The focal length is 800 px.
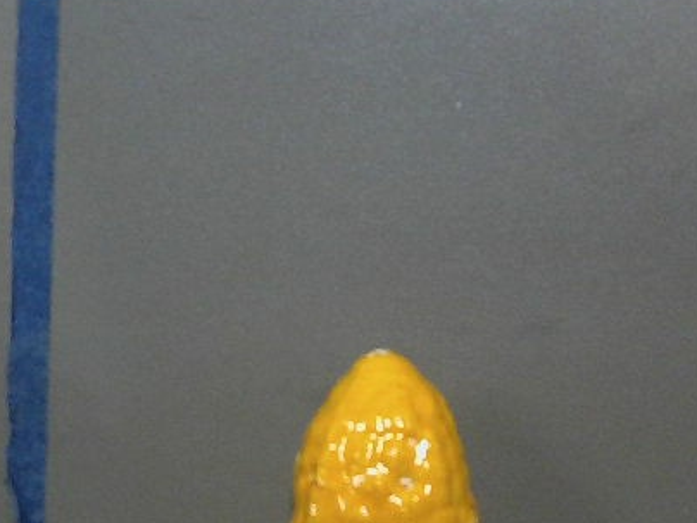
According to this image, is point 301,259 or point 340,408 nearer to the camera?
point 340,408

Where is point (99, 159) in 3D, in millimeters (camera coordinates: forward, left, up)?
(184, 58, 23)

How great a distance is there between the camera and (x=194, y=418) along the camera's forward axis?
182 mm

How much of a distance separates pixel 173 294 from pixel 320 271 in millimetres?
34

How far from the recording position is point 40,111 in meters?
0.185

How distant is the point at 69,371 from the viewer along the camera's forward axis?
18.4cm

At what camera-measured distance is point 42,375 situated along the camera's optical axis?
18.4 centimetres

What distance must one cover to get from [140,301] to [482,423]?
8.3 centimetres

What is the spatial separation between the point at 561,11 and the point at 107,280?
119 mm

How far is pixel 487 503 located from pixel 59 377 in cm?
10.3

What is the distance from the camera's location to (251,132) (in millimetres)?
183

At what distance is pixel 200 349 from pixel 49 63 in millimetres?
75

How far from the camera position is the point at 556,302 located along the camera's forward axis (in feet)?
0.589

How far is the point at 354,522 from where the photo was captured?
140mm

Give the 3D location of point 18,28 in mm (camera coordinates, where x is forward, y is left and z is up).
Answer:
(186, 77, 54)

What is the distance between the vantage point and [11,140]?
0.185 metres

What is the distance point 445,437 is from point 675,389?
62mm

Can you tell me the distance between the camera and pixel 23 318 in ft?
0.606

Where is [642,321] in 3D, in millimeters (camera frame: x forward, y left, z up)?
(179, -65, -14)

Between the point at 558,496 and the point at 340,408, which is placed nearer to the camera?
the point at 340,408
